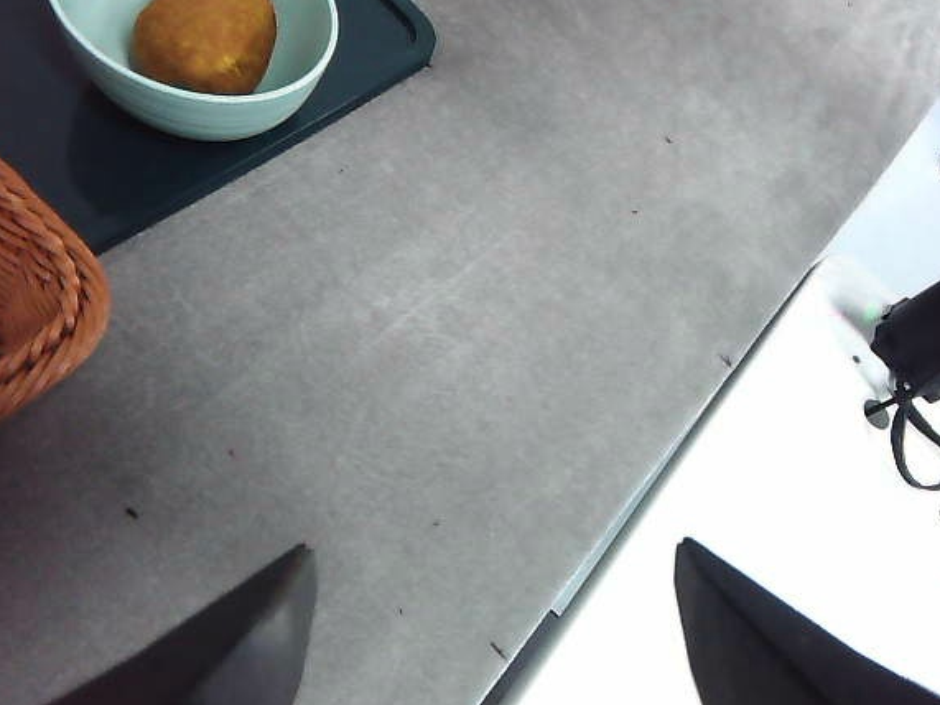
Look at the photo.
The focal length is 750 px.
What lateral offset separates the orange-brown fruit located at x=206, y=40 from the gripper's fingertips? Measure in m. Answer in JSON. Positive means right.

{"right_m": -0.130}

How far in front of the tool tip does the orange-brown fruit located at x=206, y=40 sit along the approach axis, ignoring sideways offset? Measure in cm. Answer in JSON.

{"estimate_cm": 25.9}

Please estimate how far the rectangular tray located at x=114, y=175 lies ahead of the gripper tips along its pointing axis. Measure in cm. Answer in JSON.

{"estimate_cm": 24.6}

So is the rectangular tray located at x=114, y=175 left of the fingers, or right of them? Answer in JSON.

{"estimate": "left"}

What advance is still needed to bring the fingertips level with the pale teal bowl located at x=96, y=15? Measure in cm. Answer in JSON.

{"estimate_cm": 27.8}

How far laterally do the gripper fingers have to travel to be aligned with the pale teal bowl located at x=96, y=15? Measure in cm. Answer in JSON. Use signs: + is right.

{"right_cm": -18.6}

